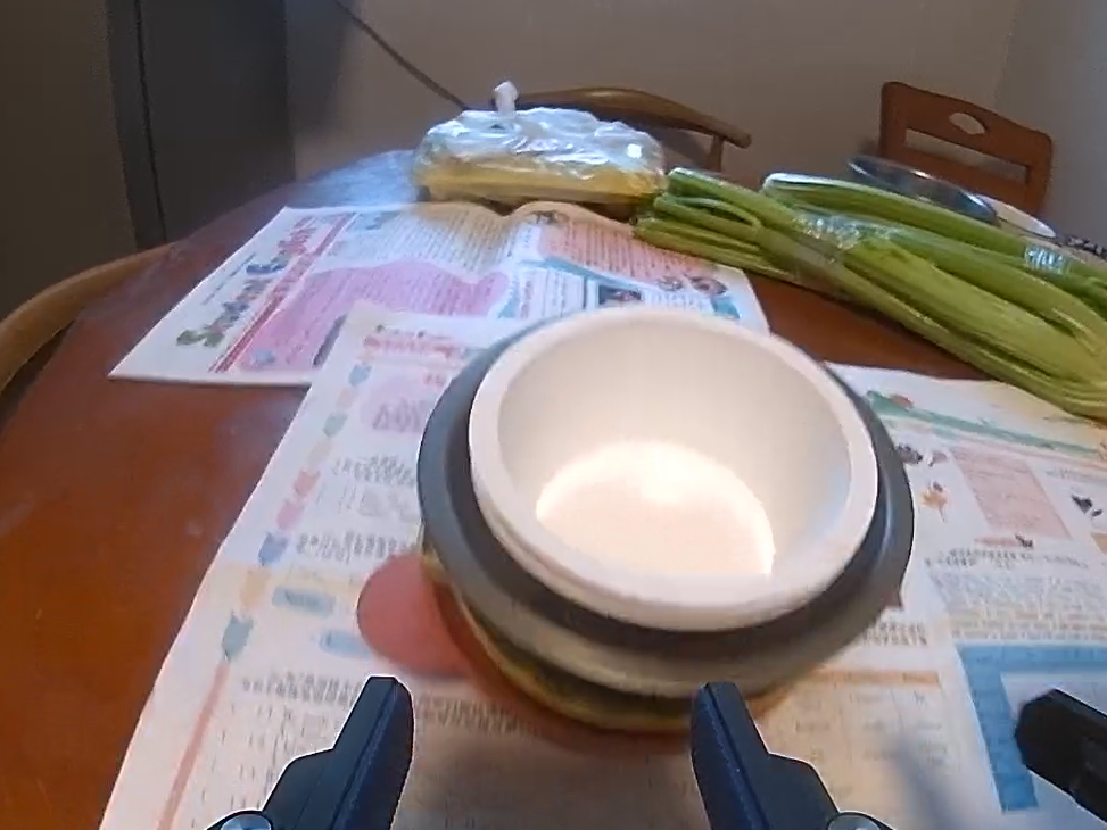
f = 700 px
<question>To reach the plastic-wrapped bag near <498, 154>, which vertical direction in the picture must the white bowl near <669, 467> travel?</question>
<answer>Up.</answer>
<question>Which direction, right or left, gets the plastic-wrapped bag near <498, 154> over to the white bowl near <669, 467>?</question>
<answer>Right.</answer>
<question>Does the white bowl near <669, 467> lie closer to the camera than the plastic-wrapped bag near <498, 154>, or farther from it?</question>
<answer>Closer.</answer>
